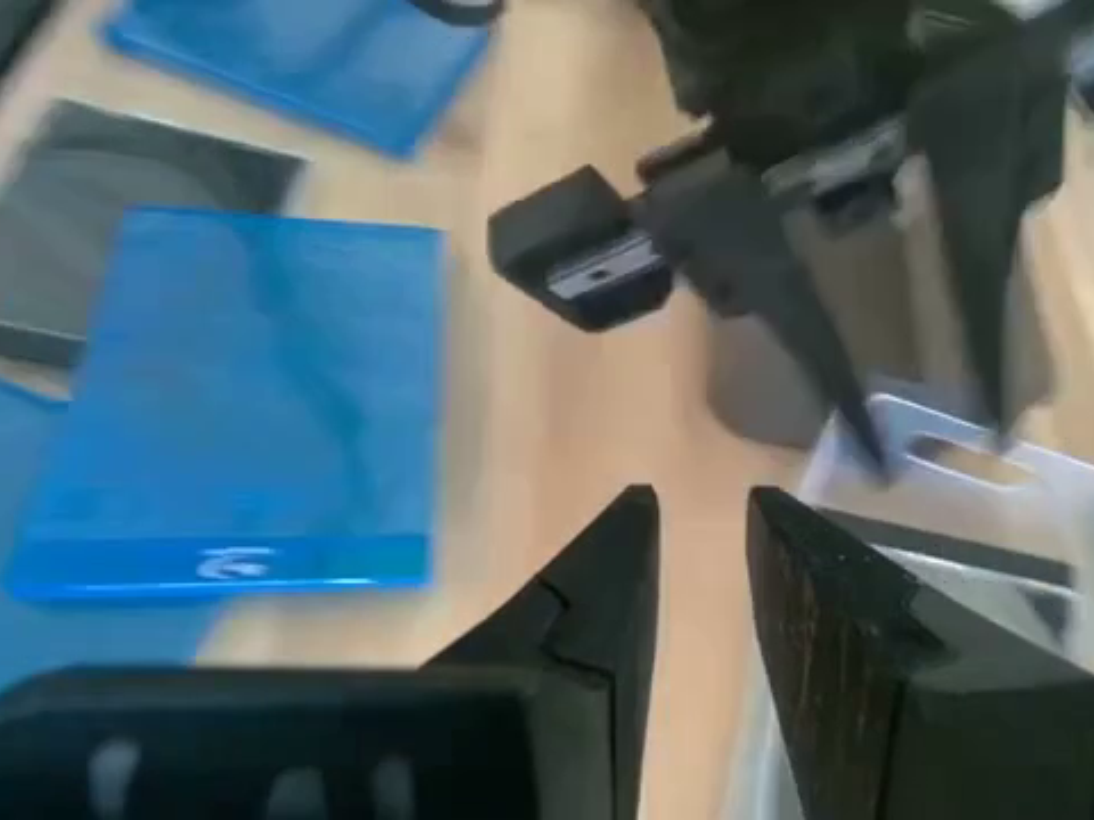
Prompt: I'm wondering whether the blue case is less wide than 76 millimetres.
Response: no

Prompt: Along the viewing direction, how far away is the blue case? [mm]
Response: 291

